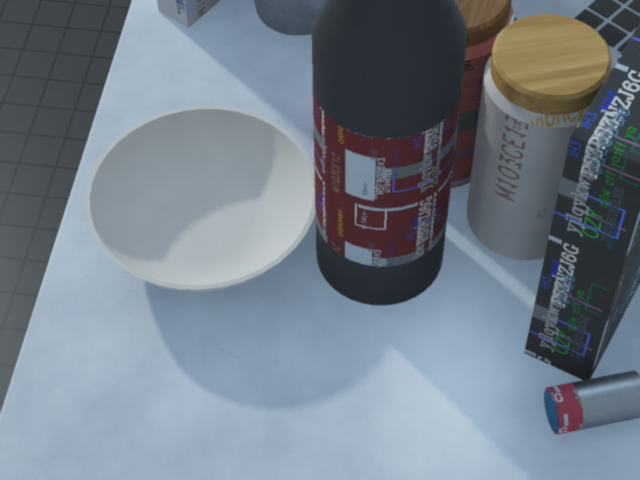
The bowl seen at <201, 198> to the surface at <366, 238>, how far? Answer: approx. 13.9 centimeters
The jar seen at <530, 128> to the surface at <391, 176>, how far? Answer: approx. 7.9 centimeters
The battery seen at <593, 402> to the surface at <338, 157>, how far? Answer: approx. 19.0 centimeters
The surface at <454, 182> to the surface at <409, 76>, how far? Answer: approx. 20.1 centimeters
The surface at <457, 358> to the surface at <617, 377>, how far? Answer: approx. 9.1 centimeters
How far away from the viewer does the battery seen at <593, 402> sit? Answer: approx. 72.1 centimeters
Depth to the jar seen at <530, 128>, please. Answer: approx. 70.6 centimeters
how far away is the bowl seen at <201, 198> from the camera in this shot Answer: approx. 83.1 centimeters
